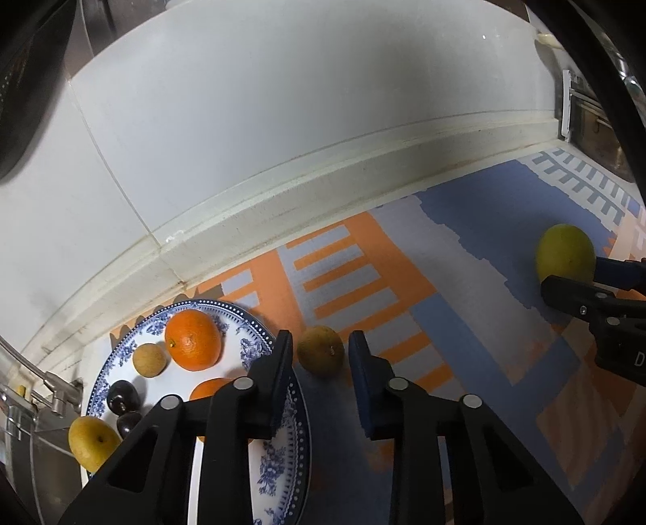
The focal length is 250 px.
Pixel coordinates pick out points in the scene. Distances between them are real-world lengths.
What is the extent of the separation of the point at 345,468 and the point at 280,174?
0.225 m

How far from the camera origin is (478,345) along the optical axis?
116 mm

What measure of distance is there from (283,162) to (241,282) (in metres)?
0.112

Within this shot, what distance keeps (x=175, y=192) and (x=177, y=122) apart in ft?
0.207

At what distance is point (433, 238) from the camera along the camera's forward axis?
18.1cm

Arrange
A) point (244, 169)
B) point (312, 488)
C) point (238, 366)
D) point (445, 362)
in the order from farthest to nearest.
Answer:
1. point (244, 169)
2. point (238, 366)
3. point (445, 362)
4. point (312, 488)

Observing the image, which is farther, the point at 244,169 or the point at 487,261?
the point at 244,169

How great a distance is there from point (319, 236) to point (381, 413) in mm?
162

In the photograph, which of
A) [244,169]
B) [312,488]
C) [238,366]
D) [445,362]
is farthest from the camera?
[244,169]

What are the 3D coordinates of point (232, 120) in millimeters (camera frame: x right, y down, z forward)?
(-71, -126, 165)

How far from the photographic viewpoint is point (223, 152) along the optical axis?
0.180 metres

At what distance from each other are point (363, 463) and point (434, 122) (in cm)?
31.0

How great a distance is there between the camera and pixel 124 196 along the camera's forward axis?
16.4cm

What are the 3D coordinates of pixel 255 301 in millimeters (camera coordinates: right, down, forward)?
(-49, 21, 183)

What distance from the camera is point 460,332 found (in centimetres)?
12.6

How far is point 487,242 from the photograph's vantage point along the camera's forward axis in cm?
16.3

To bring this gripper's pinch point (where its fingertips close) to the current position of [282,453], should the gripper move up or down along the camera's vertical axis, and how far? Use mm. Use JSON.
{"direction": "down", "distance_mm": 52}

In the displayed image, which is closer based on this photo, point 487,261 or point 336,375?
point 336,375

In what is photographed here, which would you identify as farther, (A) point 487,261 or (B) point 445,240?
(B) point 445,240

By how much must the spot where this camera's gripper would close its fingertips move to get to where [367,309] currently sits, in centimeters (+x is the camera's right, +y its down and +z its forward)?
(3.0, -1.2, 2.4)

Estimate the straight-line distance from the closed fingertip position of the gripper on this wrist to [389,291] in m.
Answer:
0.059

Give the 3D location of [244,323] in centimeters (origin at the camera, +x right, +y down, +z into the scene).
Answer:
(-5.0, 3.2, 15.6)

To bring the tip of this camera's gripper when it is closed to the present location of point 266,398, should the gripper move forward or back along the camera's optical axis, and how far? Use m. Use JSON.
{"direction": "back", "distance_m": 0.056}

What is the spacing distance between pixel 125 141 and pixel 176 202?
78 millimetres

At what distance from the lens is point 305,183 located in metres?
0.211

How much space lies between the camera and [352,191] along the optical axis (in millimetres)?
230

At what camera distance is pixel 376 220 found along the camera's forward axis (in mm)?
208
